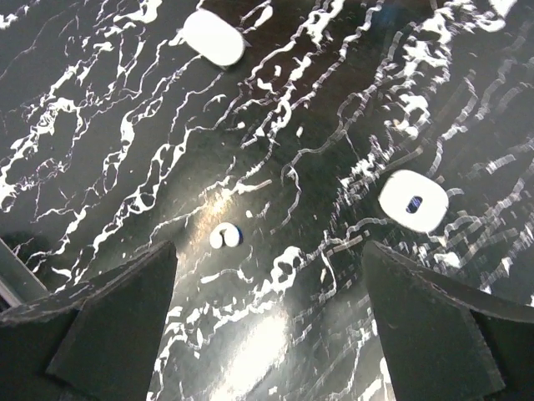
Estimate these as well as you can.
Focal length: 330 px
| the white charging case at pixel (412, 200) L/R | right |
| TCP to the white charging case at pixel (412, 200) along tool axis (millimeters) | 103 |
